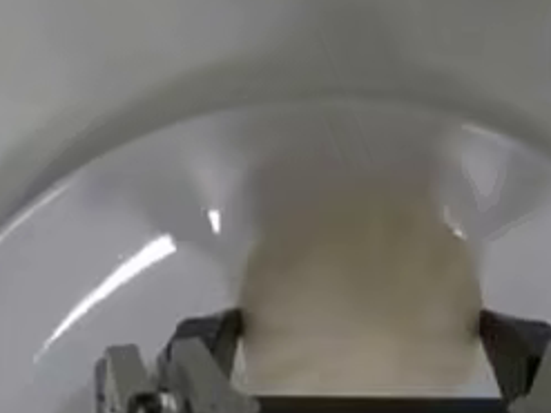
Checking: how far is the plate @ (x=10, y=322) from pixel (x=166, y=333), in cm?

5 centimeters

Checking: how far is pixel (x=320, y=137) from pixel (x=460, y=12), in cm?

8 centimeters

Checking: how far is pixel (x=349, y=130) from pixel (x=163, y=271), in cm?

8 centimeters

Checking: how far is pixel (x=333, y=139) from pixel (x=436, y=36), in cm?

6 centimeters

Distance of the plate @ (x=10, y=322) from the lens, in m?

0.25 meters

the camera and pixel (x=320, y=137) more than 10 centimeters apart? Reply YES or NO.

YES

